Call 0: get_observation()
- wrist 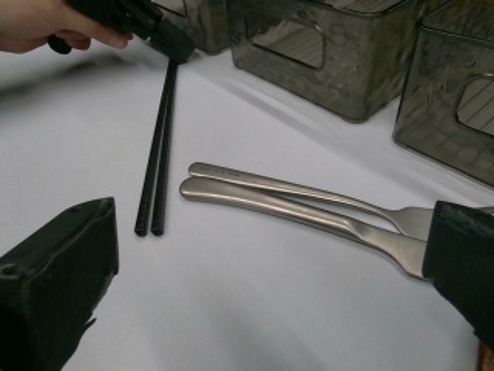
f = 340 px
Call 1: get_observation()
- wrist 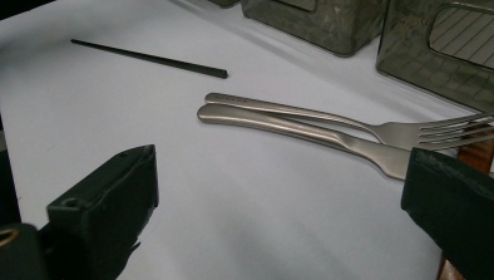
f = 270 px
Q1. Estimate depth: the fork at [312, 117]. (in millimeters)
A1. 190 mm

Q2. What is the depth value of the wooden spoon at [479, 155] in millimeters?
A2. 145 mm

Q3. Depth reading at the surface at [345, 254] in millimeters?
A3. 131 mm

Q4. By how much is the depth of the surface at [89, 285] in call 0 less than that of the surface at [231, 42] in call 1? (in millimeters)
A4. 205 mm

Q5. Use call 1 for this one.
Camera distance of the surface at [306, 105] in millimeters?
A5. 201 mm

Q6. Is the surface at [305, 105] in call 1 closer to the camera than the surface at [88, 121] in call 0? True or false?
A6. true

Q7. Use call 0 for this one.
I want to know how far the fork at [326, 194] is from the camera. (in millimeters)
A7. 199 mm

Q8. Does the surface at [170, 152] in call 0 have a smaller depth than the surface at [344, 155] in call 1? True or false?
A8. false

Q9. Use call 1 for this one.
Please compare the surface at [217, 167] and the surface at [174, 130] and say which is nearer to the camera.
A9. the surface at [217, 167]

